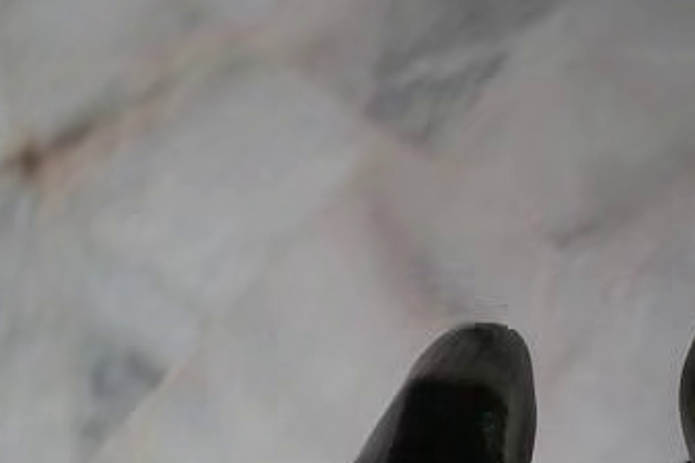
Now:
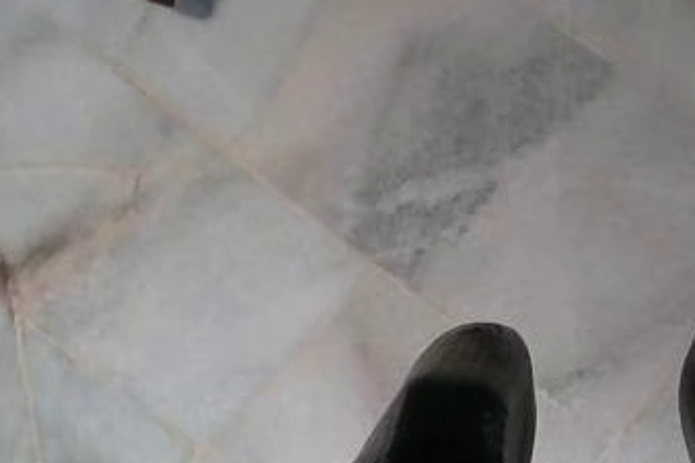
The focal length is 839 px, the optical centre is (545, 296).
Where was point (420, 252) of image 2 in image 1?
[432, 122]
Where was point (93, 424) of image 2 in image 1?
[114, 300]
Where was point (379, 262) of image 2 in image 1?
[392, 134]
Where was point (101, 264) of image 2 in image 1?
[125, 148]
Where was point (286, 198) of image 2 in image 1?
[304, 78]
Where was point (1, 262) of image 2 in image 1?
[28, 151]
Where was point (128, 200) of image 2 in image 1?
[152, 87]
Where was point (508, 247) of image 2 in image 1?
[515, 114]
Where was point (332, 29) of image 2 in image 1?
out of view
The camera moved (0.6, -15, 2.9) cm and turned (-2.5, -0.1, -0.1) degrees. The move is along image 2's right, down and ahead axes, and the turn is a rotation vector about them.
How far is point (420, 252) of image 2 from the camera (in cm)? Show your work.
Same point in image 1: (432, 122)
Lens distortion: small
Corrected for the turn = (432, 122) rotated by (2.5, 0.1, 0.1) degrees = (433, 83)
Disparity in y = 83 − 252 = -169 px
Pixels from centre = 83 − 296 = -213 px
Depth = (focal length × move down − pixels from centre × move ahead) / disparity = (839 × (-15) − (-213) × 2.9) / (-169) = (-12585 − (-617.7)) / (-169) = -11967.3 / (-169) = 70.8 cm
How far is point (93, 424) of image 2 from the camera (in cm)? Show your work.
Same point in image 1: (114, 300)
Lens distortion: small
Corrected for the turn = (114, 300) rotated by (2.5, 0.1, 0.1) degrees = (116, 263)
Disparity in y = 263 − 424 = -161 px
Pixels from centre = 263 − 296 = -33 px
Depth = (focal length × move down − pixels from centre × move ahead) / disparity = (839 × (-15) − (-33) × 2.9) / (-161) = (-12585 − (-95.7)) / (-161) = -12489.3 / (-161) = 77.6 cm
